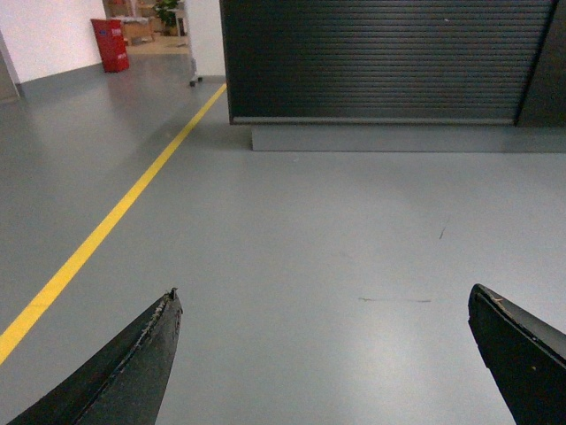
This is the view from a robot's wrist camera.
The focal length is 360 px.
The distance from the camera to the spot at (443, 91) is 1.62 metres.
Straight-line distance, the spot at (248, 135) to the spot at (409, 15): 1.03 metres.
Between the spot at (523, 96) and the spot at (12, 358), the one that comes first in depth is the spot at (12, 358).
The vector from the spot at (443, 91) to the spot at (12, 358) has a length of 1.79 metres.
